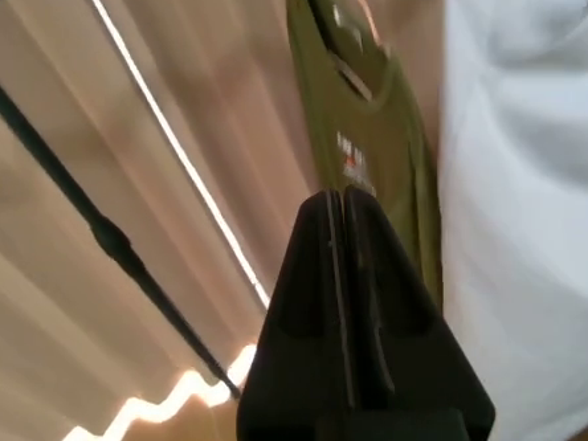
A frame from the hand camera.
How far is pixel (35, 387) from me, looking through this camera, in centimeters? 106.3cm.
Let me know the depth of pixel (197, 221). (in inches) 35.0in.
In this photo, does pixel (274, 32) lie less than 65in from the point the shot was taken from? Yes.
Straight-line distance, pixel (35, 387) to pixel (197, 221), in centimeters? 62.8cm.
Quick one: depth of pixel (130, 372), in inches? 45.0in.
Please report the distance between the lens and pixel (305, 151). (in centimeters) 90.8cm.
